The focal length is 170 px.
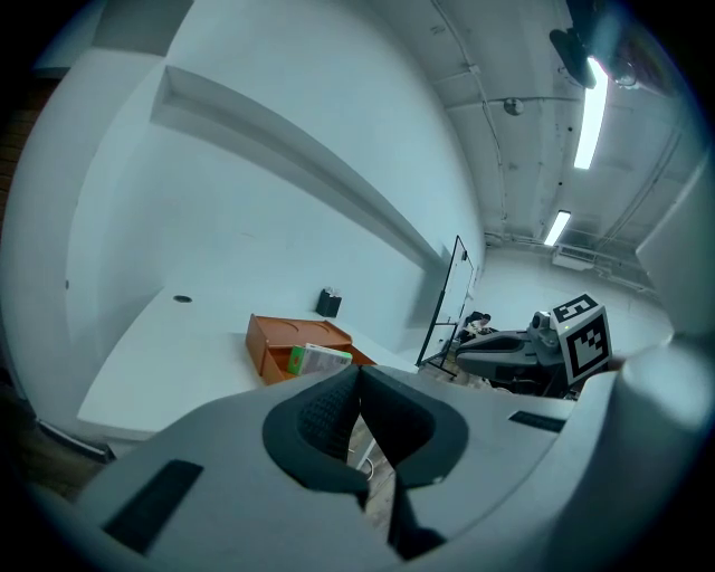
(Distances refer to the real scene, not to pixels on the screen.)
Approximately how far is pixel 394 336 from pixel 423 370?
4.953 ft

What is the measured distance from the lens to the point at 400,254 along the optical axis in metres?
1.539

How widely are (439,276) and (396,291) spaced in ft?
3.927

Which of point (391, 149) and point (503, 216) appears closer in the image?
point (391, 149)

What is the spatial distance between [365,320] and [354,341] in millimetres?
650

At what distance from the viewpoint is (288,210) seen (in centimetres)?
77.0

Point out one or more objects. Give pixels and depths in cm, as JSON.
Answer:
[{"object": "orange box", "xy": [279, 334], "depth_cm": 38.9}, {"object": "bandage box", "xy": [317, 361], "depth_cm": 33.7}]

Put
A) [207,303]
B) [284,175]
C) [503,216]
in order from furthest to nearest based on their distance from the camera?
[503,216], [284,175], [207,303]

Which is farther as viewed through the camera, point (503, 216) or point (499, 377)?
point (503, 216)

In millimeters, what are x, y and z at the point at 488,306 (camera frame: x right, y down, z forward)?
(3937, 633, 4387)

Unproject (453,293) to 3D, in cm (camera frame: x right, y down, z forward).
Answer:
(116.9, 9.2, 194.9)

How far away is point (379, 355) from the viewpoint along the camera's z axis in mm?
654

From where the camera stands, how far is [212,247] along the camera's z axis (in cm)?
57.0

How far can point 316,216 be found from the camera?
884 mm

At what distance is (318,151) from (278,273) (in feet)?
2.101

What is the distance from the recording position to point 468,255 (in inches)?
113.27

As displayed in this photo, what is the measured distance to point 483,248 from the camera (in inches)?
164.10

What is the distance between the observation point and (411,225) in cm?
126.8
